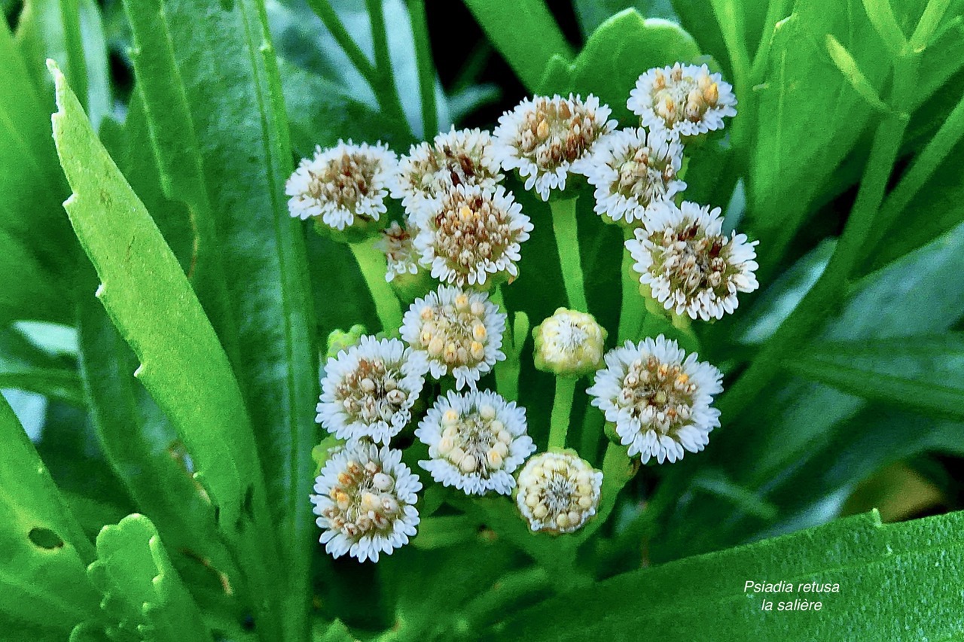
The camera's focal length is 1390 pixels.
> Is the flower cluster located at <467, 317> more than 6 centimetres in width? Reply YES or NO.
NO
> What's the z-distance of the flower stem located at <629, 299> from the camera?
Depth: 9.6 centimetres.
